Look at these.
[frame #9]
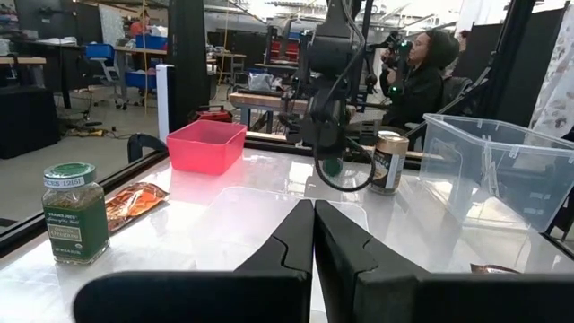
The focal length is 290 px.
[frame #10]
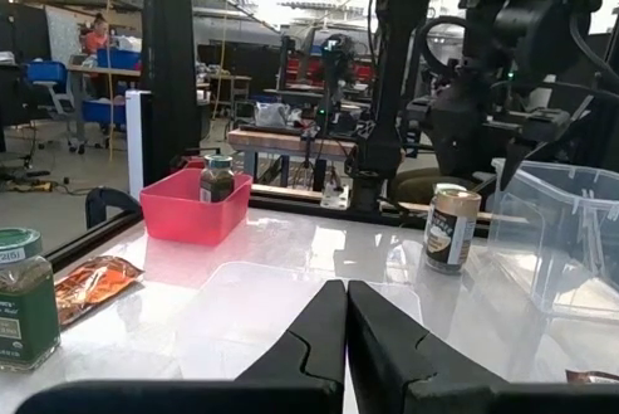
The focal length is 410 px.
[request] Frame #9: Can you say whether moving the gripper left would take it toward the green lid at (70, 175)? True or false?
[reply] True.
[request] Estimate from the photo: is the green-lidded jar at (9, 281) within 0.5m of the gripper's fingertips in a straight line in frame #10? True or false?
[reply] True.
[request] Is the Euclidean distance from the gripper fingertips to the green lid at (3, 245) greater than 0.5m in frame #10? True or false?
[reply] False.
